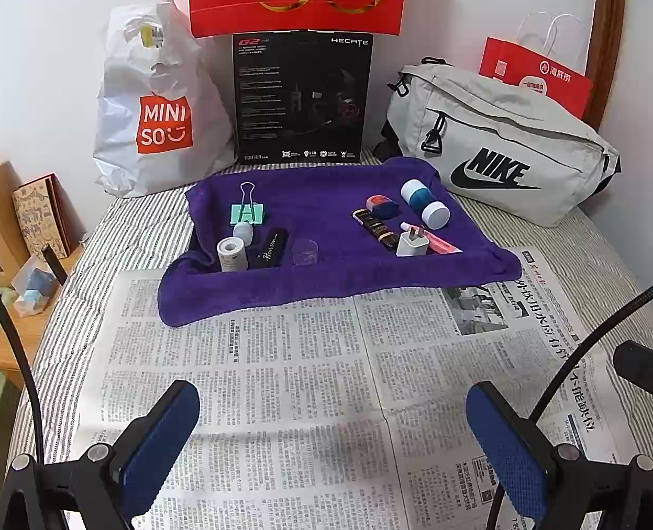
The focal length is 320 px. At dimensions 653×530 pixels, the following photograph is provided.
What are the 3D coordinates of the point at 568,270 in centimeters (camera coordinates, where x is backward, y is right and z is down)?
(-37.0, 35.1, 0.0)

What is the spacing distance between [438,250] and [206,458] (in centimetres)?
32.3

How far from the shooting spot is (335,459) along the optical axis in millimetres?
200

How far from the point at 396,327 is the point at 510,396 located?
0.127m

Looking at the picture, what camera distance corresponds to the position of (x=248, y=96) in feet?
1.460

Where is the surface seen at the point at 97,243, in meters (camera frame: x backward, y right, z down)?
(-0.379, -0.331, -0.038)

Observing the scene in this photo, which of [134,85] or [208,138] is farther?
[208,138]

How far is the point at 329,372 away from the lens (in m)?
0.258

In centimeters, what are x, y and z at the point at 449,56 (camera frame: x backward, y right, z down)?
(-49.3, 23.0, -40.8)

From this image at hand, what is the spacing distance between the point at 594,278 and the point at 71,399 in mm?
672

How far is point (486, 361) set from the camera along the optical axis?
264 millimetres

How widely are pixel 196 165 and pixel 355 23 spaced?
1.068 feet

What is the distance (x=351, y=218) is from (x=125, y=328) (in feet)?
0.976

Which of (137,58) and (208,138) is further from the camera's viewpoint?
(208,138)

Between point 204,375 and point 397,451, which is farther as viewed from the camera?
point 204,375

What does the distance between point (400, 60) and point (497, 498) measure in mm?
646

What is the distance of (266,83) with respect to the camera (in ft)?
1.424

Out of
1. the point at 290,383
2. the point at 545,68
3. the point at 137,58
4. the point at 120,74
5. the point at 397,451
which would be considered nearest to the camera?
the point at 397,451

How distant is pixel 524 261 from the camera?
0.364 metres

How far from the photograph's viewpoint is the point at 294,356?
0.270 m

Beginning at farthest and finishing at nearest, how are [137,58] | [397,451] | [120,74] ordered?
[120,74], [137,58], [397,451]

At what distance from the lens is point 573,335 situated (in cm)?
28.2

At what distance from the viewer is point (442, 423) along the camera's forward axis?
22.0 cm
